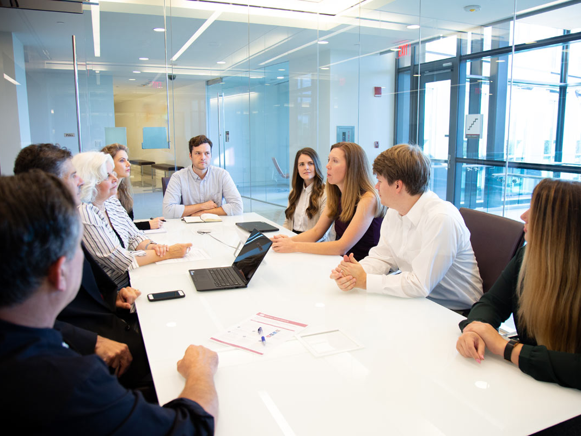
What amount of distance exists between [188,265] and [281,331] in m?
1.09

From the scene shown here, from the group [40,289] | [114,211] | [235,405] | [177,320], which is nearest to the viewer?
[40,289]

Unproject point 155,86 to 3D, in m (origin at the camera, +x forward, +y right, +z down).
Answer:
(5.98, -1.78, -1.72)

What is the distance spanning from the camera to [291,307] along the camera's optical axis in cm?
186

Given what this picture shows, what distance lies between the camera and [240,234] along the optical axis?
3377mm

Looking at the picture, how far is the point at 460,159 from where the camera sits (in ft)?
17.1

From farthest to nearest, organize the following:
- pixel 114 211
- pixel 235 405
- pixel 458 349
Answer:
pixel 114 211 → pixel 458 349 → pixel 235 405

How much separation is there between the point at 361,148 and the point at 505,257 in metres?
1.35

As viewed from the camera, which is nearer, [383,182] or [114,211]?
[383,182]

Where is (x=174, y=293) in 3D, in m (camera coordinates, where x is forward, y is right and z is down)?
(2.02, -0.52, 0.34)

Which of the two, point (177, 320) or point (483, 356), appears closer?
point (483, 356)

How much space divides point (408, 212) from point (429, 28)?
155 inches

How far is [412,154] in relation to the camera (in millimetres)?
2120

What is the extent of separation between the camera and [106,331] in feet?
6.21

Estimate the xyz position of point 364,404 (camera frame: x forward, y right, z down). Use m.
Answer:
(1.17, 0.19, 0.48)

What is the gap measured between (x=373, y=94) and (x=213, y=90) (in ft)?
7.50

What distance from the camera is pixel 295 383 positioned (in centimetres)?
127

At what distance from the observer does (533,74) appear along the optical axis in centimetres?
418

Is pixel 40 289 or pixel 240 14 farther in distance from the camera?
pixel 240 14

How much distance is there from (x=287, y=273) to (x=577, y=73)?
3.34 metres

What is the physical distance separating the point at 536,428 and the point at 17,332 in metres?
1.15

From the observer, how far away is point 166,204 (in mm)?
4183

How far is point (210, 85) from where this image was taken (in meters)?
6.48
